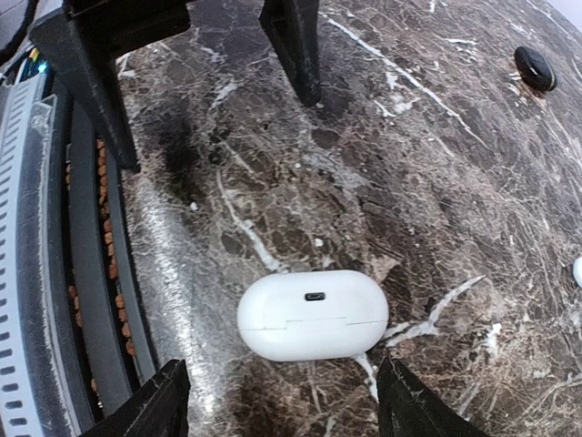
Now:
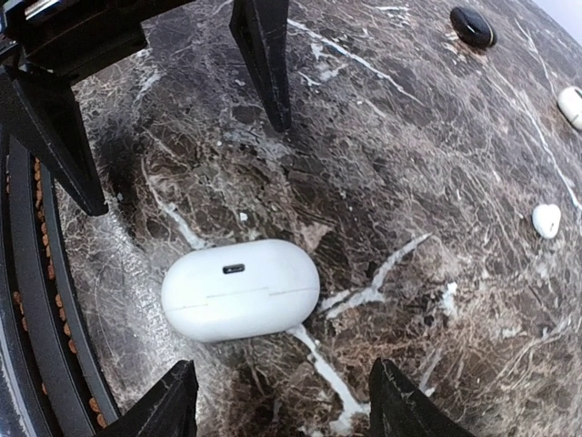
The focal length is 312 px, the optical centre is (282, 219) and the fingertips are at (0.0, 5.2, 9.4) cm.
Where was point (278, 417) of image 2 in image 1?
[330, 433]
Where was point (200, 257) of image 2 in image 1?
[281, 281]
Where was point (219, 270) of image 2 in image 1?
[301, 297]
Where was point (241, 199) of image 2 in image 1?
[317, 225]
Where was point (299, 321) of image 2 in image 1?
[365, 349]
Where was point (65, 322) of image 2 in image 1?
[125, 324]
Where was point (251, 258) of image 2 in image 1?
[331, 287]
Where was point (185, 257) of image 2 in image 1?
[265, 278]
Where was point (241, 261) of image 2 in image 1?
[322, 290]
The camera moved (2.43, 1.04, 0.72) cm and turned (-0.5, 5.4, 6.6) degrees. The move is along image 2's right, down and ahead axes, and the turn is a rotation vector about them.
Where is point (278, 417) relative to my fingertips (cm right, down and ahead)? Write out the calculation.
Match in image 1: (330, 433)
Lens distortion: too large to triangulate
Estimated depth ≈ 11.9 cm
Right of the camera ≈ -0.2 cm
Down from the camera ≈ 8.7 cm
From the fingertips = (right, down, depth) - fingertips = (-0.2, 8.7, 11.9) - (0.0, 5.2, 9.4) = (-0.2, 3.5, 2.5) cm
If I closed now, would that point be between the fingertips? no
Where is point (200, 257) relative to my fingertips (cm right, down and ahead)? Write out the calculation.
Match in image 1: (281, 281)
Lens distortion: small
Corrected for the turn = (281, 281) rotated by (0.5, -5.4, -6.6) degrees = (259, 280)
Parallax in x = 259 - 200 = 59 px
Pixels from centre = 259 - 282 = -23 px
Depth = (focal length * move right - pixels from centre * move ahead) / parallax = (312 * 2.43 - (-23) * 0.72) / 59 = (758.16 - (-16.56)) / 59 = 774.72 / 59 = 13.1 cm
Right of the camera = (x - centre x) * depth / focal length = (200 - 282) * 13.1 / 312 = -3.4 cm
Down from the camera = (y - centre y) * depth / focal length = (257 - 219) * 13.1 / 312 = 1.6 cm
From the fingertips = (right, down, depth) - fingertips = (-3.4, 1.6, 13.1) - (0.0, 5.2, 9.4) = (-3.4, -3.6, 3.7) cm
If I closed now, would that point be between the fingertips? no
